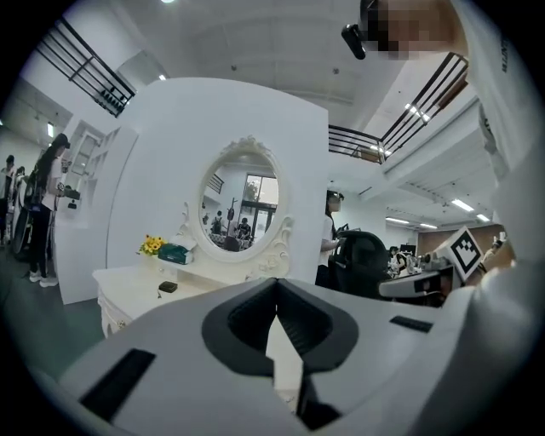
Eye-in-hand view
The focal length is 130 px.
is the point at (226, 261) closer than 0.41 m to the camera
No.
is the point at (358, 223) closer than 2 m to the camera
No.
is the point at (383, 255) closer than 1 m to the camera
Yes.
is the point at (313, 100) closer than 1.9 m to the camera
No.
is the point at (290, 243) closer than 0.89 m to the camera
Yes.
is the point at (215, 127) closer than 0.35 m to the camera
No.
